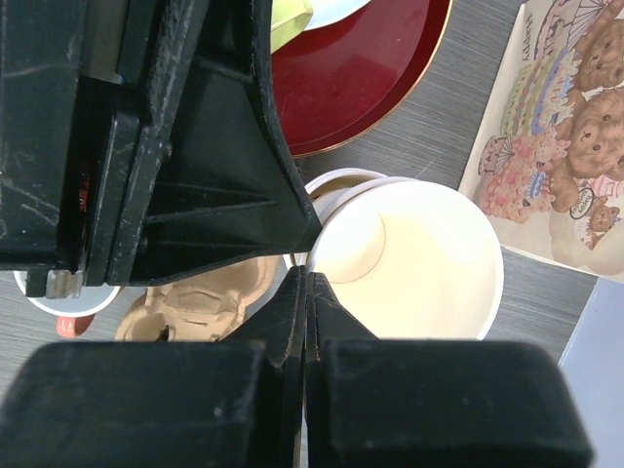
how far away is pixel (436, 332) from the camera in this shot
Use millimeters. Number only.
179
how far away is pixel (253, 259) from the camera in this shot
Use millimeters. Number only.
296
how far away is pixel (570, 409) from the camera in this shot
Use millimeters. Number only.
31
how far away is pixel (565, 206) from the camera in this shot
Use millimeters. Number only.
242
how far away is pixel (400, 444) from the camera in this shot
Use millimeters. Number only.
29
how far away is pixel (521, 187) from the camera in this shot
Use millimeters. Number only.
287
